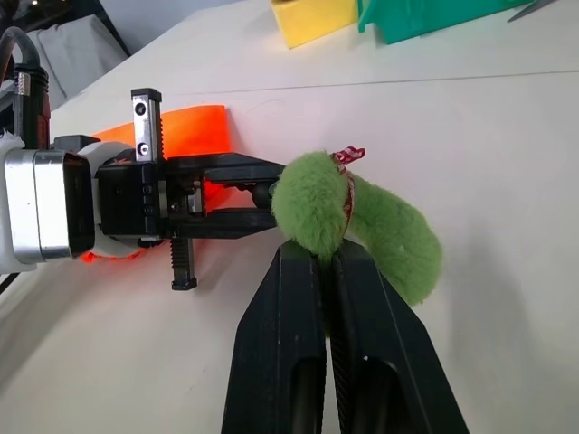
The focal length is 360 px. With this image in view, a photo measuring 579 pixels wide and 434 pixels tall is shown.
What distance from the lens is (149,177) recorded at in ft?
0.552

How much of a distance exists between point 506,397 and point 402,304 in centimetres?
10.4

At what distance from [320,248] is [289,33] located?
44.5 centimetres

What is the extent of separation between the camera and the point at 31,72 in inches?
5.38

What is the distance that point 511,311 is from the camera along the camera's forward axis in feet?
0.502

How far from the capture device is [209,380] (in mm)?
181

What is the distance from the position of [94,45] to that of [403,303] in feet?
4.373

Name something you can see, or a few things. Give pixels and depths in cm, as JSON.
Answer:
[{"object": "fuzzy green tag", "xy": [385, 237], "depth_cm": 10.5}]

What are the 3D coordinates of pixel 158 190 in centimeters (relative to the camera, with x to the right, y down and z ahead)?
(-6.1, -1.3, 17.1)

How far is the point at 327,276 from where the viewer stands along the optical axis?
0.081m

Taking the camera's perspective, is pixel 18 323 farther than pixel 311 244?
Yes

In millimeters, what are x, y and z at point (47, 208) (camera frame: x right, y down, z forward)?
(-87, -3, 129)

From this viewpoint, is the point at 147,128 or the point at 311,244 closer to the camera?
the point at 311,244

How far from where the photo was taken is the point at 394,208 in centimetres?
10.5

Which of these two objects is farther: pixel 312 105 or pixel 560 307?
pixel 312 105

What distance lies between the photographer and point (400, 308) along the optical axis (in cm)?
6.7

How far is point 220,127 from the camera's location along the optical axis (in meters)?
0.357

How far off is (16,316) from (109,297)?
0.094 metres
